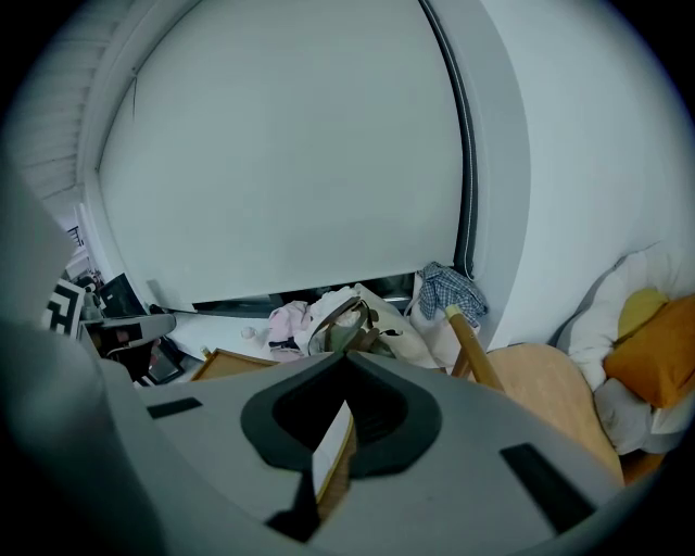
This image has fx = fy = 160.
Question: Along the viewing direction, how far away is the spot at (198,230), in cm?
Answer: 61.4 centimetres.

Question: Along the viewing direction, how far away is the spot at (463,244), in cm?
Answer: 56.0 centimetres.

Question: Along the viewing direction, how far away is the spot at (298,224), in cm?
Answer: 59.0 centimetres.

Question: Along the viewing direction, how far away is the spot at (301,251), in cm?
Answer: 64.9 centimetres.

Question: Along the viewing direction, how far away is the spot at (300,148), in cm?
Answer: 45.0 centimetres.

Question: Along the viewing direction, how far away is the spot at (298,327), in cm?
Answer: 73.9 centimetres.

